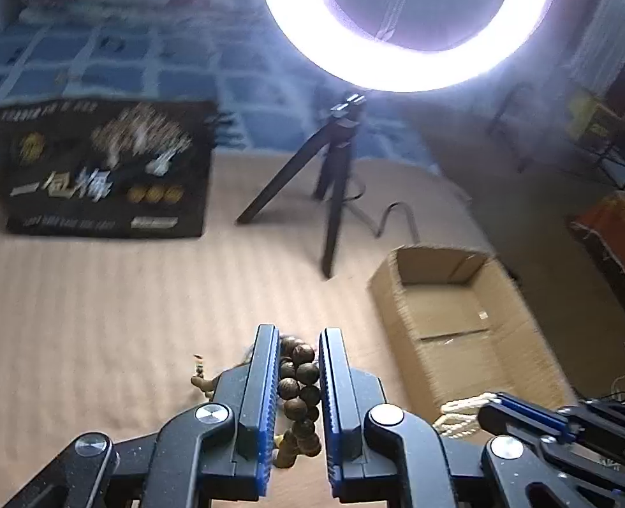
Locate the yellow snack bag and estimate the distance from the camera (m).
I can't spot any yellow snack bag.
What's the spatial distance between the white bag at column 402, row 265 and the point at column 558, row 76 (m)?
I can't answer that: there isn't a white bag in the photo.
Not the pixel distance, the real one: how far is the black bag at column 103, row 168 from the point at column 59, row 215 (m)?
The distance from the black bag at column 103, row 168 to the point at column 59, row 215 is 0.075 m.
